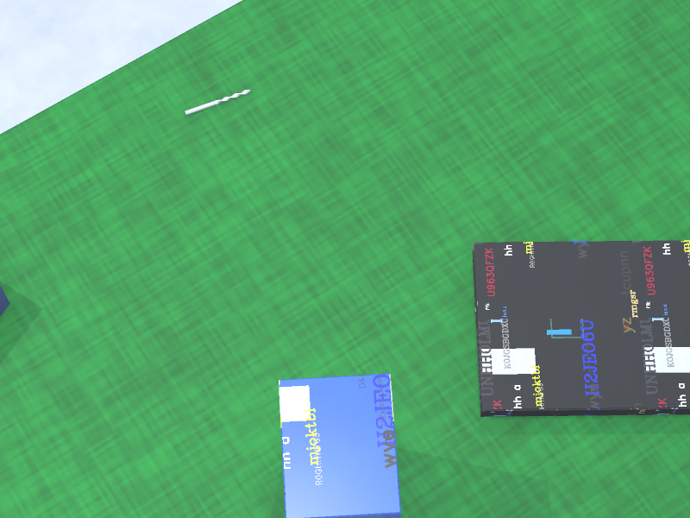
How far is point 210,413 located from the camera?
1075 mm

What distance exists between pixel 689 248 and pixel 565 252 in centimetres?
9.2

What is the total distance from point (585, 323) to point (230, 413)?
10.35 inches

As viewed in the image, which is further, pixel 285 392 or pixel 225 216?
pixel 225 216

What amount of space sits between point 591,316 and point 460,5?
0.934ft

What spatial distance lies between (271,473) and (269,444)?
21mm

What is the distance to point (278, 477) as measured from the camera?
3.467 ft

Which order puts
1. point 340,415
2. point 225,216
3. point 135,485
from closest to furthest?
point 340,415 → point 135,485 → point 225,216

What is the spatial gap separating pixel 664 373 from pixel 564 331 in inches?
3.01

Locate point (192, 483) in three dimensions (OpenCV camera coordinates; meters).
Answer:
(-0.107, 0.157, 1.055)

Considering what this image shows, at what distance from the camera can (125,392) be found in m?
1.080

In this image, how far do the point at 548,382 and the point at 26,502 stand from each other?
375mm

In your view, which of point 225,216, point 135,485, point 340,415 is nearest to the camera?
point 340,415

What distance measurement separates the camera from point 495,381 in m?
1.070

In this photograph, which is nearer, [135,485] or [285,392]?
[285,392]

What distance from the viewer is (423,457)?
1.064 metres

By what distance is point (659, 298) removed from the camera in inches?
43.16

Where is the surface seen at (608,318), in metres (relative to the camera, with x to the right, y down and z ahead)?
(0.191, 0.043, 1.090)

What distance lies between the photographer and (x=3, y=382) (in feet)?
3.550

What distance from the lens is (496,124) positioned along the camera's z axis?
116.7cm

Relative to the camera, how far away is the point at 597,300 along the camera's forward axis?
3.593ft

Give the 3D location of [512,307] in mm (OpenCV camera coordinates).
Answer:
(122, 35, 1092)
